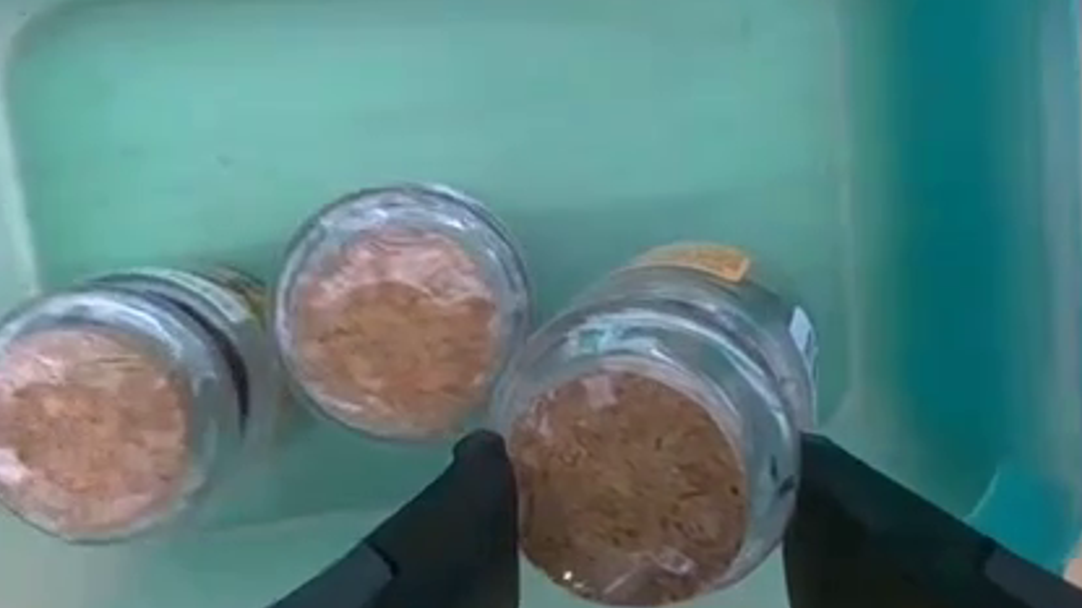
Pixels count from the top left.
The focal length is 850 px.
grip width for the cork-stoppered jar at <402, 296>: 1.4 inches.
the teal tray camera depth: 6.4 inches.
the cork-stoppered jar at <402, 296> distance from viewpoint: 4.6 inches.
